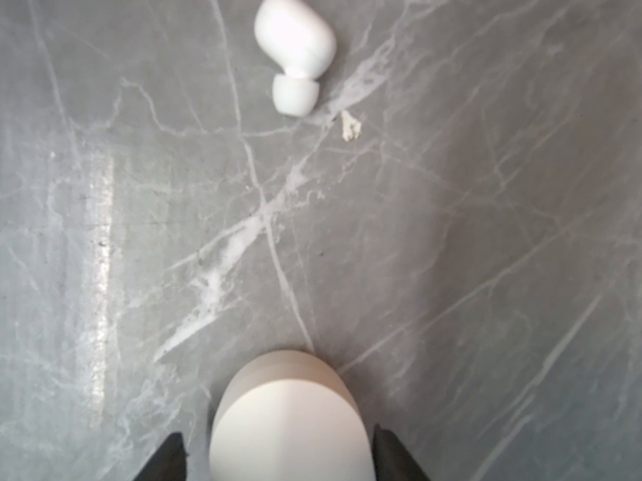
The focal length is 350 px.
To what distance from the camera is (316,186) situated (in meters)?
0.10

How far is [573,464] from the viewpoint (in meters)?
0.12

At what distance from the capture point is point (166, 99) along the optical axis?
0.09m

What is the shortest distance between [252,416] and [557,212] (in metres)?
0.10

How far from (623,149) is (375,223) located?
0.08m

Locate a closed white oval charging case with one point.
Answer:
(290, 460)

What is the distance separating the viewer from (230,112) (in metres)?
0.10

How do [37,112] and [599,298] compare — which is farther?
[599,298]

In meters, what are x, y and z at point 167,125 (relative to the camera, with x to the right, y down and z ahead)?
(-0.043, -0.030, 0.095)

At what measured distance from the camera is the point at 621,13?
0.363 ft

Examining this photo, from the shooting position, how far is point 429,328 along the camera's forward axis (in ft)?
0.36

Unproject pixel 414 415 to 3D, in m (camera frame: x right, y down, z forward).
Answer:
(0.029, 0.052, 0.113)

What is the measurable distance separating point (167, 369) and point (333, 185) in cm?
7.2

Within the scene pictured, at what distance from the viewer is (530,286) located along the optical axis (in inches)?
4.51

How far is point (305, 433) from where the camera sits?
0.272 ft

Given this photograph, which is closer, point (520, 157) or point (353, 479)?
point (353, 479)

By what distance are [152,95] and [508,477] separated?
0.15m
